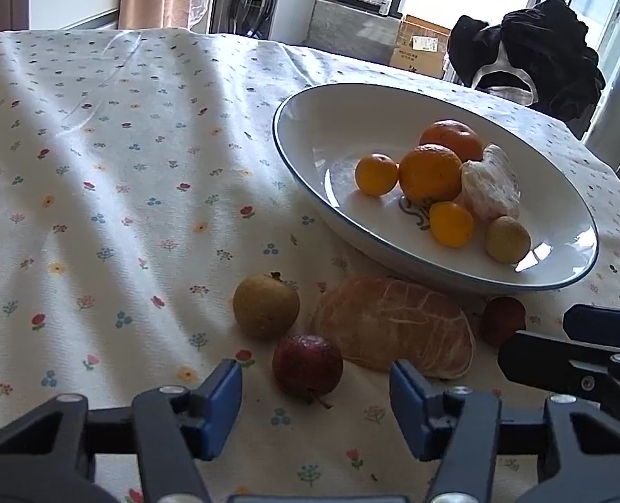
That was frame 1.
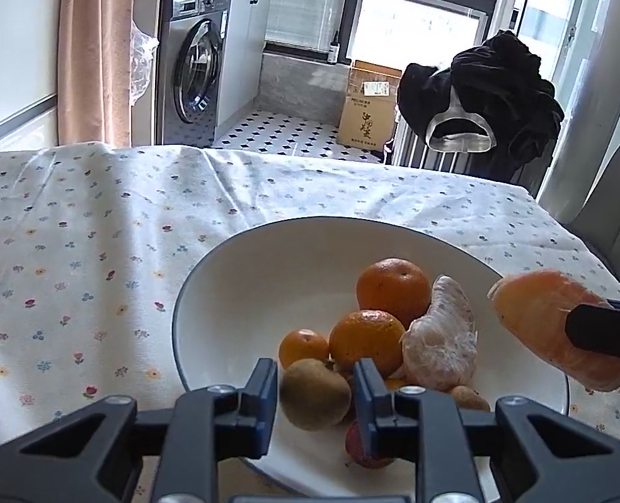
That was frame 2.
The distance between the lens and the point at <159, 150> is 43.4 centimeters.
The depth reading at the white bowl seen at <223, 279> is 25.2 centimeters.
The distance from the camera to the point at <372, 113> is 236.9 centimeters.
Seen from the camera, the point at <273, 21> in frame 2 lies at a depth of 260.9 centimeters.
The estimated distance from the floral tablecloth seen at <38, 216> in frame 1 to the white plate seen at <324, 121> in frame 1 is 18.4 centimeters.
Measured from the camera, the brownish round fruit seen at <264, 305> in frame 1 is 18.1 centimeters away.
